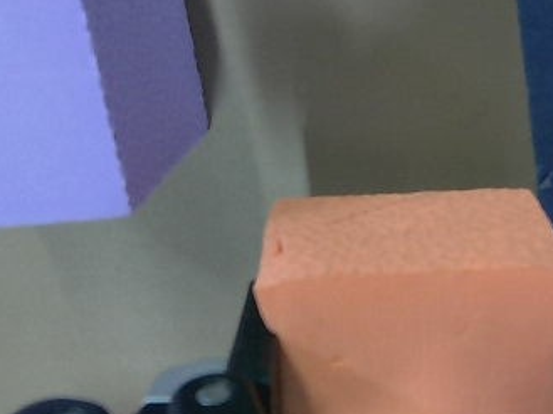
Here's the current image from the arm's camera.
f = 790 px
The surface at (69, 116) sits 15.4 centimetres from the camera.
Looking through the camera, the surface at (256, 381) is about 12.3 centimetres away.
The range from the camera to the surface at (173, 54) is 19.0 centimetres.
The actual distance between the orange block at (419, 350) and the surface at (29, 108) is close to 8.6 centimetres.
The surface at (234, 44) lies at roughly 20.3 centimetres from the camera.
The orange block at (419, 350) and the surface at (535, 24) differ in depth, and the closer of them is the orange block at (419, 350).
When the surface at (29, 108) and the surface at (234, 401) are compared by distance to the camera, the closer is the surface at (234, 401).
